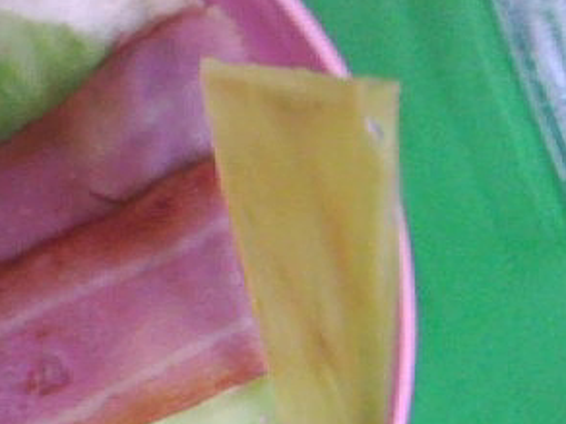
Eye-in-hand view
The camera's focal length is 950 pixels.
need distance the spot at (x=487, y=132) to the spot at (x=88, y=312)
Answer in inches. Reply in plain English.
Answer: ~5.3 inches
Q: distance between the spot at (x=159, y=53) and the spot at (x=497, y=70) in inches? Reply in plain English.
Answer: Just about 4.5 inches.
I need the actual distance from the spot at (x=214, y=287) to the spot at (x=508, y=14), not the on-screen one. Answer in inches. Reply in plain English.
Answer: ~5.0 inches
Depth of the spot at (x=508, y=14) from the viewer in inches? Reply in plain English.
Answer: Roughly 10.4 inches from the viewpoint.
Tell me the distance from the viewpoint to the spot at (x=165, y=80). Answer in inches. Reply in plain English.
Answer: The camera is 7.3 inches from the spot at (x=165, y=80).
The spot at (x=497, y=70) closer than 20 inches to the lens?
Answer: Yes.
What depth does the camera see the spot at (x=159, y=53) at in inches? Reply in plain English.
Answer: The camera is 7.4 inches from the spot at (x=159, y=53).
